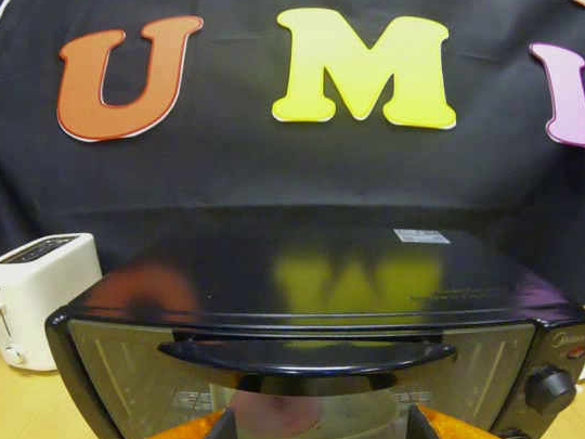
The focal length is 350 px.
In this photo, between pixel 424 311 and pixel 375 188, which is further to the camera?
pixel 375 188

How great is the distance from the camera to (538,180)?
530 millimetres

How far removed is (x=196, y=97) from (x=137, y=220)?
25.2 centimetres

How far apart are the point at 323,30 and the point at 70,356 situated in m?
0.621

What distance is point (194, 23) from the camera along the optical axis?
0.527m

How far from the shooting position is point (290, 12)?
52.7 centimetres

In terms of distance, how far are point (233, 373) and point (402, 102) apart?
0.545 metres

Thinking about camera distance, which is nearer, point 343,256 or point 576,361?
point 576,361

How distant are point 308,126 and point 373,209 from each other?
0.184m

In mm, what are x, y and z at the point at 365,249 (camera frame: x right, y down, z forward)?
(54, 25, 251)

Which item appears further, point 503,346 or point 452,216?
point 452,216

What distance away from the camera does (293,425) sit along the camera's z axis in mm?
196

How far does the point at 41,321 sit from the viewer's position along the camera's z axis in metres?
0.308

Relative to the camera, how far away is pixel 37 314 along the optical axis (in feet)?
0.997

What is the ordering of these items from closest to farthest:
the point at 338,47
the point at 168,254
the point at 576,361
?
the point at 576,361 → the point at 168,254 → the point at 338,47

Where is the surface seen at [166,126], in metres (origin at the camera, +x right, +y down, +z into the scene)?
(-0.212, -0.182, 0.537)

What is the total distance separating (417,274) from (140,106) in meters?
0.550

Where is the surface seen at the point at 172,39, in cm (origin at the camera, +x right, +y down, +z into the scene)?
(-22.4, -38.1, 52.7)

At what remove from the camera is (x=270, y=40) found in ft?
1.742

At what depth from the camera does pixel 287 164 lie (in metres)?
0.540

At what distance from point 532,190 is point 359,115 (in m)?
0.356

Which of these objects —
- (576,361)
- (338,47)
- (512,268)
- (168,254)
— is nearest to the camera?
(576,361)

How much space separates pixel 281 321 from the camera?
0.466 ft
